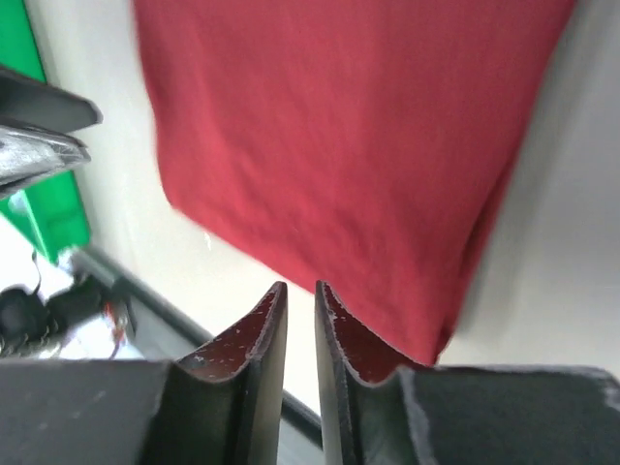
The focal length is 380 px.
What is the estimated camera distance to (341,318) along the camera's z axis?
4.10 inches

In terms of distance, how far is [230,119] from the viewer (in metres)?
0.239

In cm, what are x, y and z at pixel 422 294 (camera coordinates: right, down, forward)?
(5.6, 2.9, 18.9)

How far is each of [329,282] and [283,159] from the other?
0.260 feet

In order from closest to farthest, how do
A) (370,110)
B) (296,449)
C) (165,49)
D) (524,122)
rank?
(524,122), (370,110), (165,49), (296,449)

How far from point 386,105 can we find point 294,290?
0.490 ft

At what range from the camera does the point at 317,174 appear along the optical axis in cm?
20.9

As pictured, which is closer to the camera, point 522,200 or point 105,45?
point 522,200

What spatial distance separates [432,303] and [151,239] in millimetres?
315

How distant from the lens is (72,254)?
1.972ft

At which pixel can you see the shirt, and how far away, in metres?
[349, 145], 0.186 metres

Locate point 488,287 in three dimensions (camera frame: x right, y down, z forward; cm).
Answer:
(8.2, 2.4, 17.3)

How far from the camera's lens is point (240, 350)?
8.2 centimetres

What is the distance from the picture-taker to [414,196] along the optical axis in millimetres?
170

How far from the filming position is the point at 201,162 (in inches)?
10.86

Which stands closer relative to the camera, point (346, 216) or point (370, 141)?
point (370, 141)

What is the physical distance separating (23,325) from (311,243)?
447 millimetres

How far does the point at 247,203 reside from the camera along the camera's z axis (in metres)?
0.261
